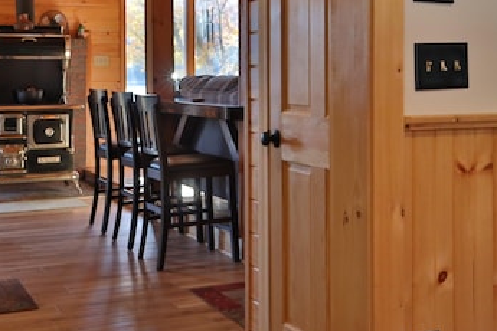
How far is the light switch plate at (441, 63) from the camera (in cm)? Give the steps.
Endpoints: (414, 66), (468, 66)
Actual size ≈ 15.3 cm
Size in pixels = 468 − 414 = 54 px
Focal length ≈ 860 px
Depth = focal length × actual size / size in pixels = 860 × 15.3 / 54 = 243.7 cm
